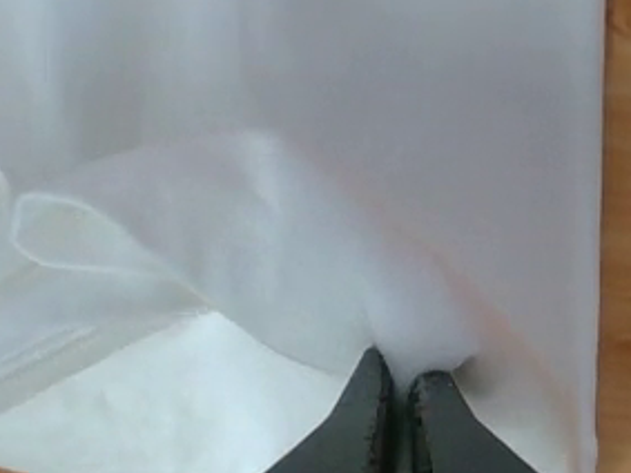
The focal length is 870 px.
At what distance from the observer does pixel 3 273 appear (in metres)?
0.177

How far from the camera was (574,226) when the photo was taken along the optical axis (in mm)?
252

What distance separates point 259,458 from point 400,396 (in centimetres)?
17.6

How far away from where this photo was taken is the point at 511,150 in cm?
25.5

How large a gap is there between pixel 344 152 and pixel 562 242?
0.241 feet

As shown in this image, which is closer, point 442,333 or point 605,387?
point 442,333

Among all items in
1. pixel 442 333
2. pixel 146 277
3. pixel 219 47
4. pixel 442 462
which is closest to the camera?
pixel 442 462

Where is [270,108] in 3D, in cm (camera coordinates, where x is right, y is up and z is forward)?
(-1.4, 4.1, 28.2)

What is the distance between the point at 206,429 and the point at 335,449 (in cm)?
20.5

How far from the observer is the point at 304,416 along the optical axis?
280mm

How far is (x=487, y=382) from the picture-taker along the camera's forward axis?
0.486 ft

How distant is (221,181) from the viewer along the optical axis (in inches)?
6.21

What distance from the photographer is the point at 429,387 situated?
0.122 metres

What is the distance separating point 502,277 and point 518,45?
0.070 meters

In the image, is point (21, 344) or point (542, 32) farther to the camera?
point (542, 32)

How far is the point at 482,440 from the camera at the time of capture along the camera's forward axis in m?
0.100

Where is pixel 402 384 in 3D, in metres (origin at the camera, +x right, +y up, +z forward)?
(0.013, -0.023, 0.131)

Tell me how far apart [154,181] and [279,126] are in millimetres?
122

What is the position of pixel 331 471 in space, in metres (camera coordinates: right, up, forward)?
(0.002, -0.025, 0.092)

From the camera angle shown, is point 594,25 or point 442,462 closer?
point 442,462

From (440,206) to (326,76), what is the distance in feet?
0.177

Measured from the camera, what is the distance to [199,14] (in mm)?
285

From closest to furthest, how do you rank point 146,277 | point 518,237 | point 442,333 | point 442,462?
point 442,462 < point 442,333 < point 146,277 < point 518,237
